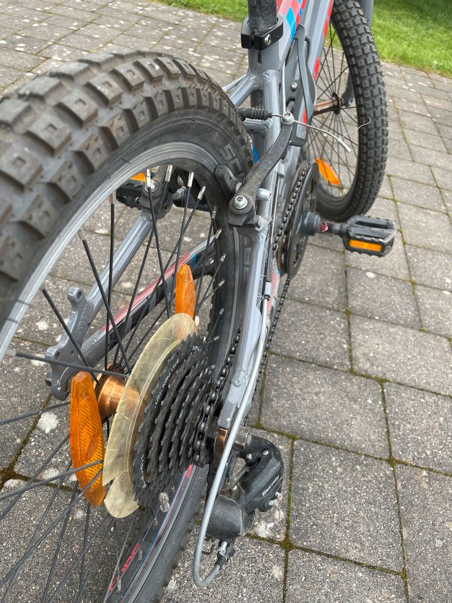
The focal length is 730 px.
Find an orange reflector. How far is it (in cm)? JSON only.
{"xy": [86, 436], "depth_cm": 50.8}
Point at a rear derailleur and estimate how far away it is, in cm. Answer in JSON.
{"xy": [245, 492], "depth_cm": 66.6}
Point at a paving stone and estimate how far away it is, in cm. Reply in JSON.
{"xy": [345, 505], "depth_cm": 76.4}
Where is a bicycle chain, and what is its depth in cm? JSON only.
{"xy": [191, 398], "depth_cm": 55.9}
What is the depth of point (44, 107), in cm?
41.1
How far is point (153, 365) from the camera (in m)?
0.53
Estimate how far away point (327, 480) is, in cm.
78.5
